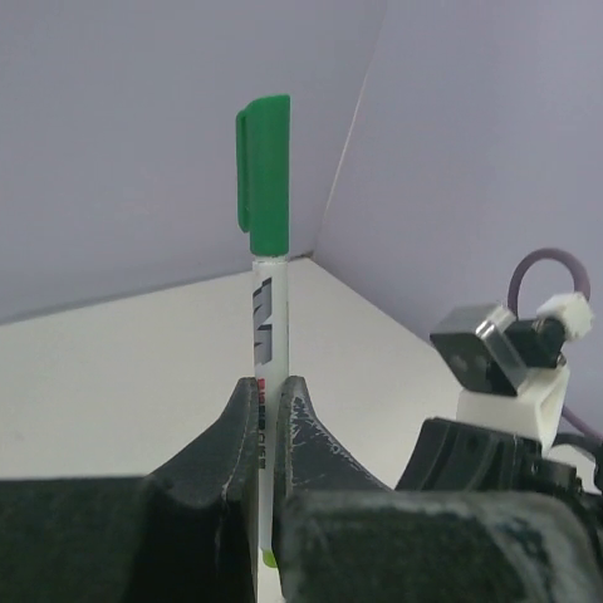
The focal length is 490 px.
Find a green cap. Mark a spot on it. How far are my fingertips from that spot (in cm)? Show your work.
Where the fingertips would meet: pixel (274, 388), depth ≈ 14.8 cm
Green cap: pixel (263, 122), depth ≈ 12.6 cm
Forward = object depth - fingertip depth = 12.6 - 14.8 = -2.2 cm
Right of the fingertips ≈ -0.2 cm
Down from the fingertips ≈ -7.2 cm
Straight-line distance = √(forward² + right² + down²) = √((-2.2)² + (-0.2)² + (-7.2)²) = 7.5 cm
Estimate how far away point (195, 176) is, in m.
0.69
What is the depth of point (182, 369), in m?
0.59
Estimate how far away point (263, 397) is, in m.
0.13
